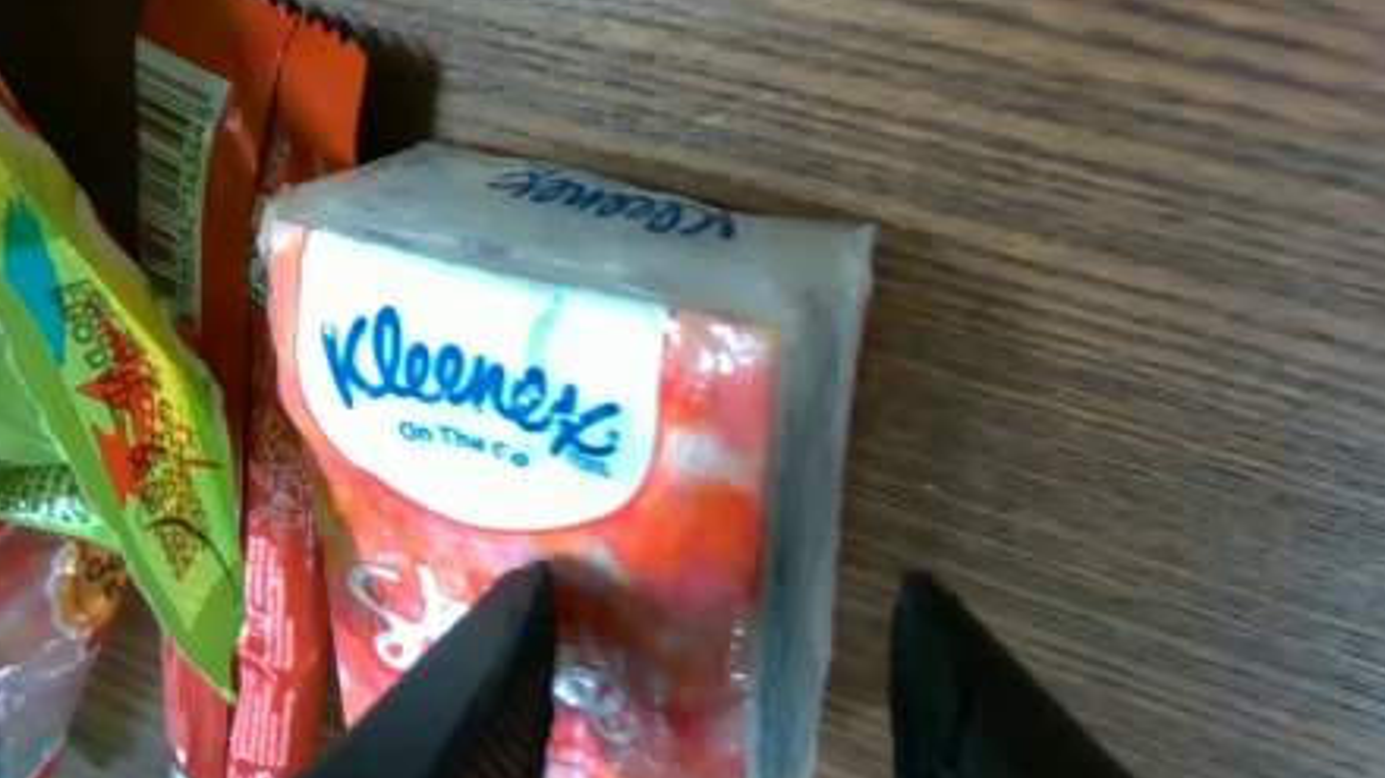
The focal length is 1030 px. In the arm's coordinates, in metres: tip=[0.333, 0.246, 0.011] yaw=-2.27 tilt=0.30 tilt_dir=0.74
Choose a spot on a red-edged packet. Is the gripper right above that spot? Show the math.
Red-edged packet: at (250, 74)
Spot straight below the gripper: (718, 618)
Gap right in the image ≈ -0.062 m
Gap up in the image ≈ 0.042 m
Image right, in the arm's axes = (cos(yaw), sin(yaw)) = (cos(-2.27), sin(-2.27)) = (-0.644, -0.765)
Image up, in the arm's axes = (-sin(yaw), cos(yaw)) = (0.765, -0.644)
Move = gap right × image right + gap up × image up = -0.062 × (-0.644, -0.765) + 0.042 × (0.765, -0.644) = (0.072, 0.020) m
New position = tip + move = (0.333, 0.246) + (0.072, 0.020) = (0.405, 0.266) m
Distance to move = √(0.072² + 0.020²) = 0.075 m
Lined up (within 0.02 m)? 0.075 ≥ 0.02, so no
